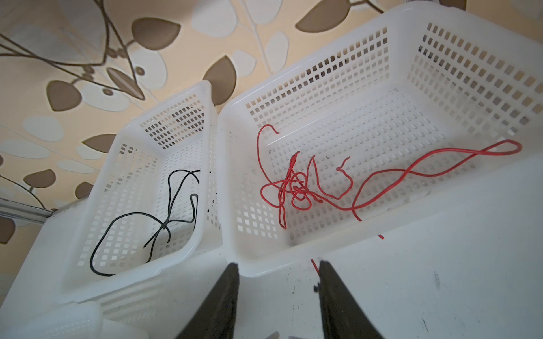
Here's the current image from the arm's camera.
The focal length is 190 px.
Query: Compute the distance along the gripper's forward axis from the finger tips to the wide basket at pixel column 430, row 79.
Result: Close to 23.9 centimetres.
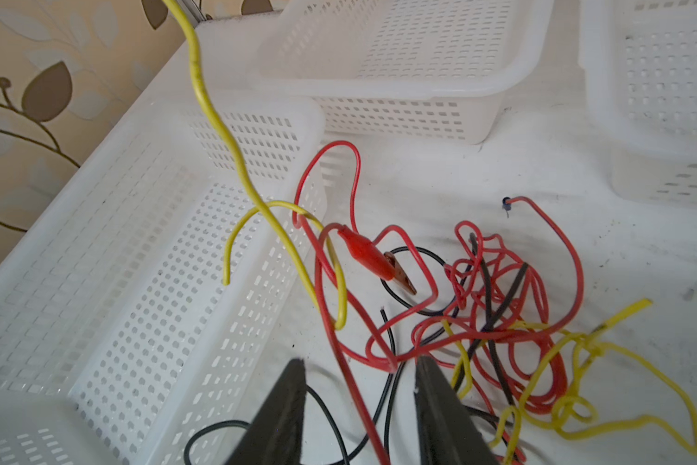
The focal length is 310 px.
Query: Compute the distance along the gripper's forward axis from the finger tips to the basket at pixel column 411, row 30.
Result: Close to 41.0 centimetres.
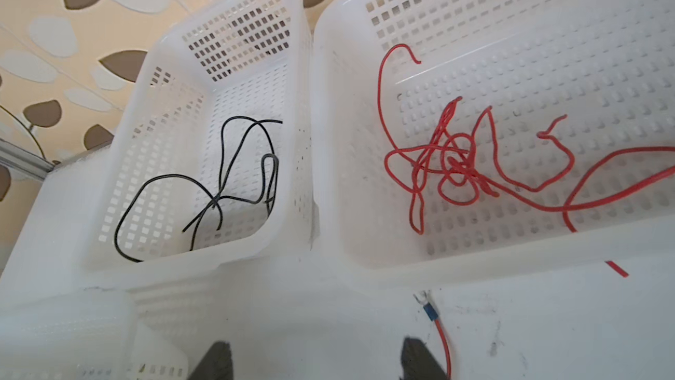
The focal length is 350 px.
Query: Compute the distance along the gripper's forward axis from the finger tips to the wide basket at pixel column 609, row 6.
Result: Close to 26.5 centimetres.
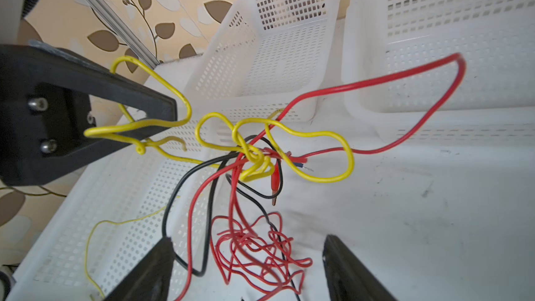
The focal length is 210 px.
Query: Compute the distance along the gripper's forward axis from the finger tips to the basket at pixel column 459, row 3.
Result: Close to 28.2 centimetres.
